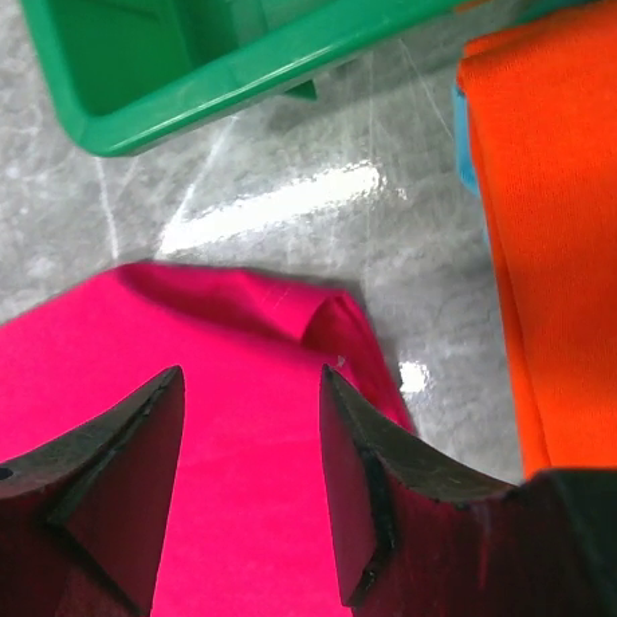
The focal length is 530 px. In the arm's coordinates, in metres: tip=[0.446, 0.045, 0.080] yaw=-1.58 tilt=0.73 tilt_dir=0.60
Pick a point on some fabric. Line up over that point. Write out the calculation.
Fabric: pixel (577, 90)
Going straight down, the gripper lands at: (321, 328)
Error right in the picture ≈ 0.071 m
Error up in the picture ≈ 0.075 m
Picture right, in the arm's axes = (cos(yaw), sin(yaw)) = (cos(-1.58), sin(-1.58)) = (-0.009, -1.000)
Picture up, in the arm's axes = (-sin(yaw), cos(yaw)) = (1.000, -0.009)
Move = error right × picture right + error up × picture up = 0.071 × (-0.009, -1.000) + 0.075 × (1.000, -0.009) = (0.074, -0.072) m
Target = tip + move = (0.446, 0.045) + (0.074, -0.072) = (0.520, -0.027) m
Distance to move = √(0.074² + (-0.072)²) = 0.103 m
Lined up already (within 0.02 m)? 0.103 ≥ 0.02, so no
